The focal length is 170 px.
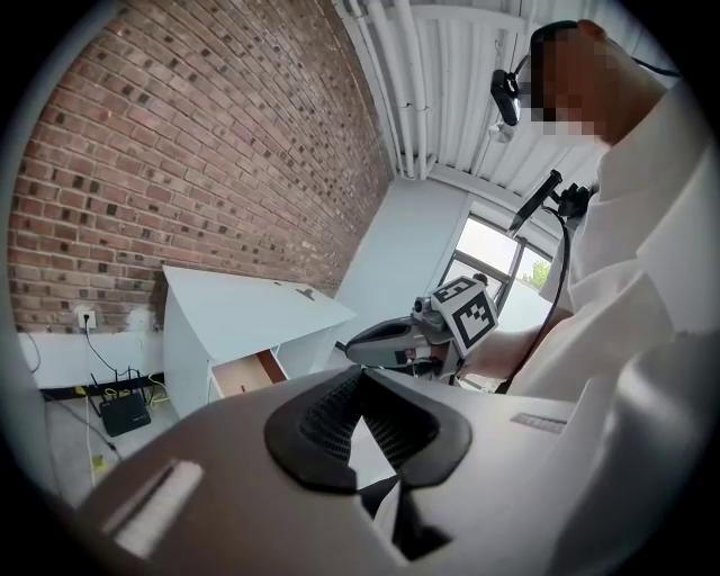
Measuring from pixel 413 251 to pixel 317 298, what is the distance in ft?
4.638

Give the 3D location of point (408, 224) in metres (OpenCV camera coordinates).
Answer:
(0.670, -0.830, 2.178)

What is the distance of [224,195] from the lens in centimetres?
65.9

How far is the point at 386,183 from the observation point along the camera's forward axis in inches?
84.50

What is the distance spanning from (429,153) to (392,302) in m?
2.117

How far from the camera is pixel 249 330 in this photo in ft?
1.764

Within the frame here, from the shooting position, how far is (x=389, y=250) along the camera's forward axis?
2.231m

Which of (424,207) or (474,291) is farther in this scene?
(424,207)

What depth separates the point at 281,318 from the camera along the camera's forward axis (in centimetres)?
75.1

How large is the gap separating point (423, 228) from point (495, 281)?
1328mm

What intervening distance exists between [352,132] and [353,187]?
52.5cm

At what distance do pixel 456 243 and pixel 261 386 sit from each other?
2.372 meters

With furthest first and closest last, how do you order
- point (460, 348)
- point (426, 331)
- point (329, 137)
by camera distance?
point (329, 137) > point (426, 331) > point (460, 348)

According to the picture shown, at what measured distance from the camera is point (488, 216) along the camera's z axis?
2039 mm

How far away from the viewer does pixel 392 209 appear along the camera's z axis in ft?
7.374

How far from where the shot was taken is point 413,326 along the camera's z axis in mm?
219

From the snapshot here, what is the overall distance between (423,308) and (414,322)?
0.022 meters

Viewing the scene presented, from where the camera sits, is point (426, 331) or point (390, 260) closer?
point (426, 331)

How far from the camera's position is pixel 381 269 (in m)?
2.249

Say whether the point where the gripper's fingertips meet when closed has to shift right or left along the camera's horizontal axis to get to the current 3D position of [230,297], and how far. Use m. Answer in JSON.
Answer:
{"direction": "left", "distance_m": 0.585}

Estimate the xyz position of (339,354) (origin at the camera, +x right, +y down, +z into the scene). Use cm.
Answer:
(-26.5, 92.1, 217.2)

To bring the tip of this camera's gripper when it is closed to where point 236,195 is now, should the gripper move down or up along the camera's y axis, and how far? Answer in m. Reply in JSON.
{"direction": "up", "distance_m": 0.528}

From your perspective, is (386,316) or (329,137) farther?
(386,316)

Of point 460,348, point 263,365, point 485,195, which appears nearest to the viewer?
point 460,348

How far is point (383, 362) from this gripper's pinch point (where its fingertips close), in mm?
98

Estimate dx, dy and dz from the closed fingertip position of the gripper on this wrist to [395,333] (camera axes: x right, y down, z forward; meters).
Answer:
(0.044, 0.015, 0.126)

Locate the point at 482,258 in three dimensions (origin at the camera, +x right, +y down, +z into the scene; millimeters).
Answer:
(1802, -408, 2176)
